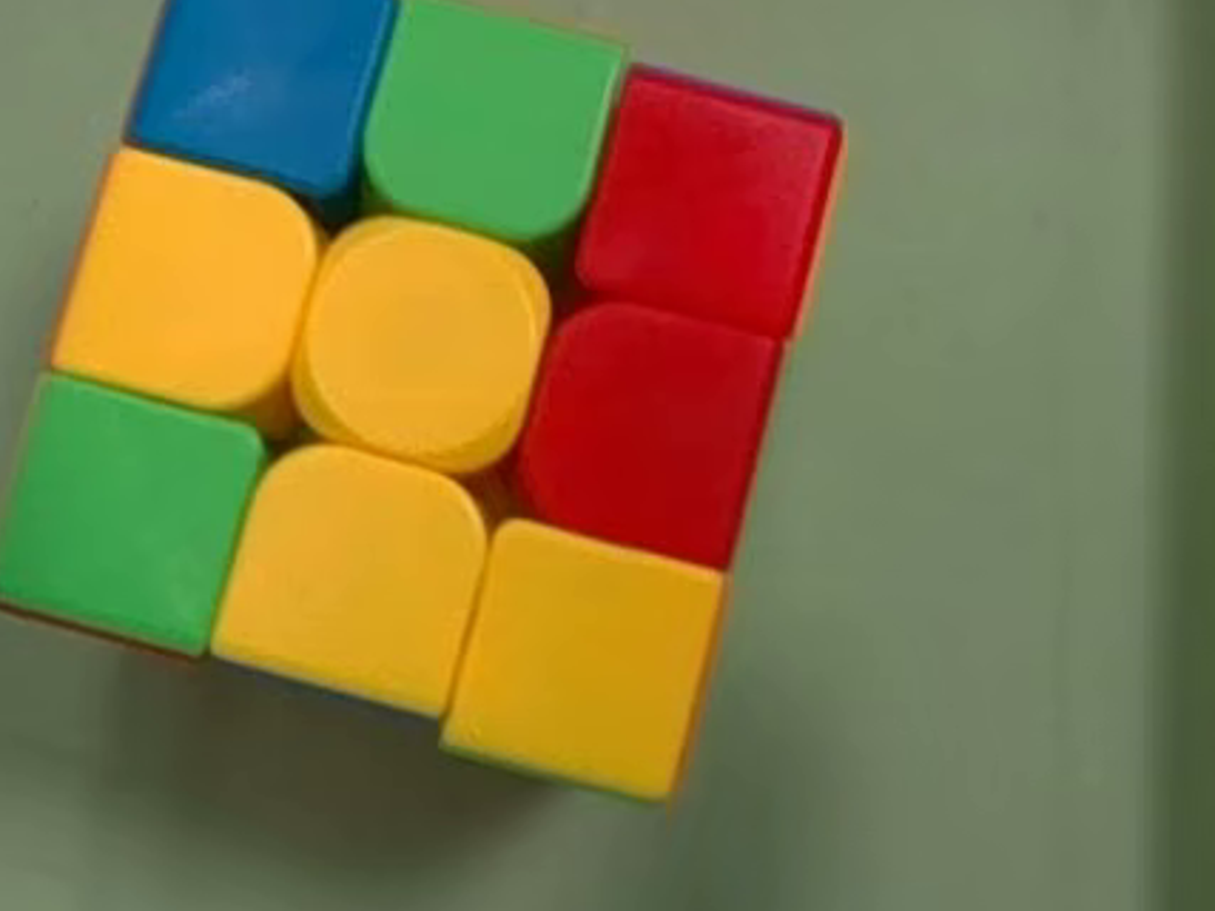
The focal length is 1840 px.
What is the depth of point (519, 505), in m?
0.143
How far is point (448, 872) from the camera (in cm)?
19.0
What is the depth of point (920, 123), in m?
0.202
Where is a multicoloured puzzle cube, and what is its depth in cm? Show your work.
Position in the image: (388, 454)
Endpoints: (73, 277), (759, 455)
Size in pixels = sqrt((759 - 73)**2 + (455 - 277)**2) = 709 px
Real size ~ 5.4 cm
Distance from the camera = focal length * real size / size in pixels = 1840 * 5.4 / 709 = 14.0 cm
